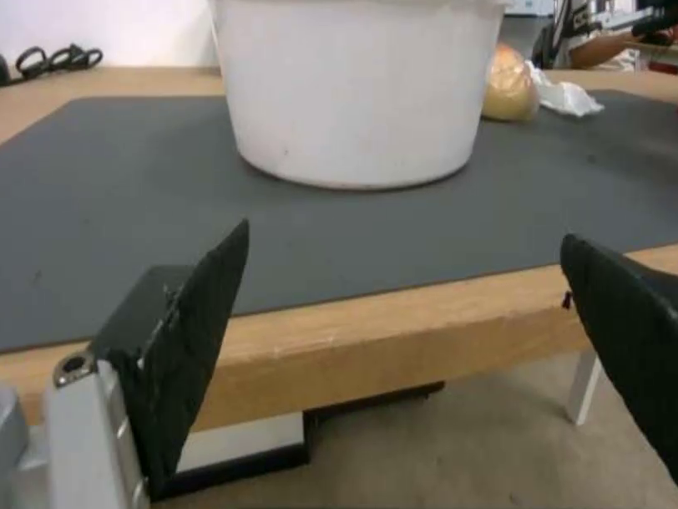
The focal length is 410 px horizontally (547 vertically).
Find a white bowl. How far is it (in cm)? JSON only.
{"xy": [354, 78], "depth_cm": 23.9}
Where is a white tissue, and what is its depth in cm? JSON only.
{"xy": [565, 97], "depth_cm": 51.8}
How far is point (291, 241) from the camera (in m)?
0.225
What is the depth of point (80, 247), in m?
0.211
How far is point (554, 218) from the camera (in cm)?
26.3
